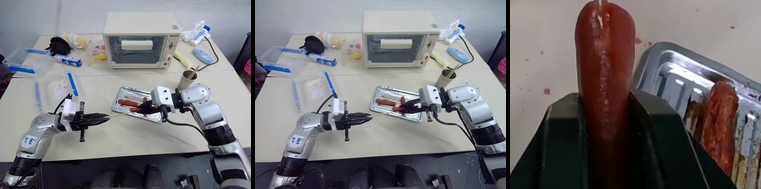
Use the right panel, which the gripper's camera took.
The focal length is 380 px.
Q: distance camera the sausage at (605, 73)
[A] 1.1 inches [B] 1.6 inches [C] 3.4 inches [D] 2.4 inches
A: C
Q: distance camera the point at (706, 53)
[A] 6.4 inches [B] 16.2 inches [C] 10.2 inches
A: C
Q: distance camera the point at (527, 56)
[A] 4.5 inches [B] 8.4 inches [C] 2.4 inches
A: B
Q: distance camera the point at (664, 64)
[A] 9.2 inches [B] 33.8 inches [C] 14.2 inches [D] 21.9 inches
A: A
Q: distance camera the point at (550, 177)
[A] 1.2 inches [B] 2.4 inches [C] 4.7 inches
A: B
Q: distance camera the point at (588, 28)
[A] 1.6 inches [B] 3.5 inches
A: B
